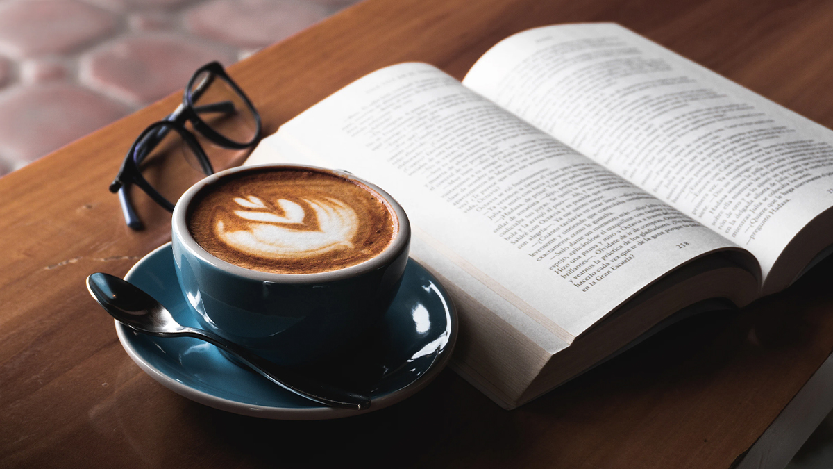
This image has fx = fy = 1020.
[request] how wide the coffee cup at (288, 258) is in millimeters? Just the number.
[reply] 96
[request] I'd like the real length of the spoon at (164, 324), please. Answer in millimeters. Just the number.
[reply] 125
[request] What's the depth to the book page at (500, 194) in millimeters? Just the number.
[reply] 508
[request] Straight-line distance, the book page at (500, 194) to the black eyeglasses at (176, 140) in millimeters? Just the number.
[reply] 203
[request] How much length does the saucer at (255, 395) have in millimeters? Just the number.
[reply] 136
